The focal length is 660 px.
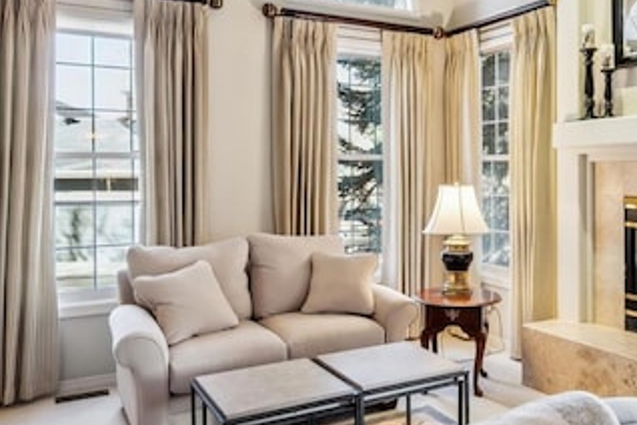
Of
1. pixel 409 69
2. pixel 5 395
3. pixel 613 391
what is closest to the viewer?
pixel 613 391

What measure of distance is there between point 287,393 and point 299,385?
9cm

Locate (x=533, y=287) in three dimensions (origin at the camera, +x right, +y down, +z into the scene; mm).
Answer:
(1434, 501, 4244)

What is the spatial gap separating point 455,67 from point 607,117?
5.42 ft

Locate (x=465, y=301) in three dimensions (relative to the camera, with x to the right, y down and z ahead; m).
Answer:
(0.89, 0.53, 3.90)

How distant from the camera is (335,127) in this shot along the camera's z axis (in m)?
4.79

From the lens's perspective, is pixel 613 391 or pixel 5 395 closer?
pixel 613 391

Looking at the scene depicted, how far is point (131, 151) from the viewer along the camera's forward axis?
4.45m

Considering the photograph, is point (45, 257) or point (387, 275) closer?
point (45, 257)

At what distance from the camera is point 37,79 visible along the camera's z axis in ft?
13.2

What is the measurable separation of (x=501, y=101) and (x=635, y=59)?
1.32m

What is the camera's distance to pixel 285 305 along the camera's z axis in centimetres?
415

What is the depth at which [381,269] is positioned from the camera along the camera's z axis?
5.16m

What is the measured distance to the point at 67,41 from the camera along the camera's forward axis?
426cm

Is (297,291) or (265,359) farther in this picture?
(297,291)

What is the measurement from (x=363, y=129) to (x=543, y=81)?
151cm

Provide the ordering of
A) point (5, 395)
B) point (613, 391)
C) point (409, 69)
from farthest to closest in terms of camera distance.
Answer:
point (409, 69), point (5, 395), point (613, 391)

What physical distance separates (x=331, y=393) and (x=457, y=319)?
1.49 meters

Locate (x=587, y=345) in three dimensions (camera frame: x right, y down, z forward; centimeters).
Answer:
(148, 73, 348)

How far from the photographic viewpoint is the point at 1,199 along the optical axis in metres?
3.98

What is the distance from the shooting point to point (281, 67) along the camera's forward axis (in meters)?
4.58

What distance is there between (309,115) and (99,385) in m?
2.14

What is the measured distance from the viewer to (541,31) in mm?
4110
